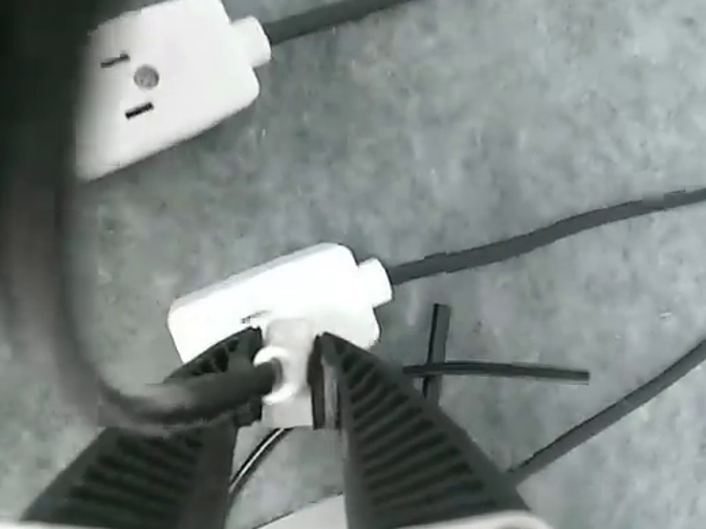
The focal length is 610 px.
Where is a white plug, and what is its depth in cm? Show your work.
Position in the image: (169, 74)
Edges: (131, 13), (187, 138)
Size in pixels = √((187 - 131)² + (138 - 13)²) = 137 px
Real size ≈ 3.1 cm
Depth = focal length · real size / size in pixels = 610 · 3.1 / 137 = 13.8 cm
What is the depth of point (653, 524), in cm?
20.7
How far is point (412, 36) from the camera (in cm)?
18.0
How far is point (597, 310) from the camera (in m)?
0.198
